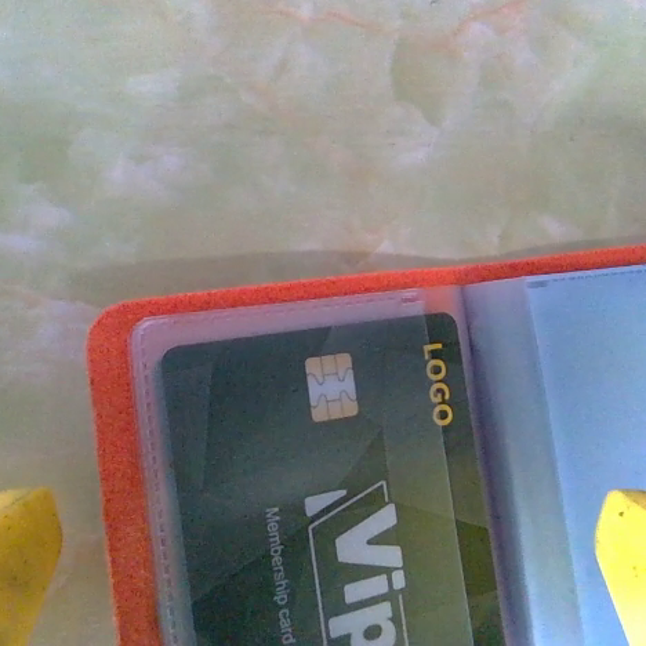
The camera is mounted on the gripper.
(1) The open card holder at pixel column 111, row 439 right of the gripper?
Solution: Nope
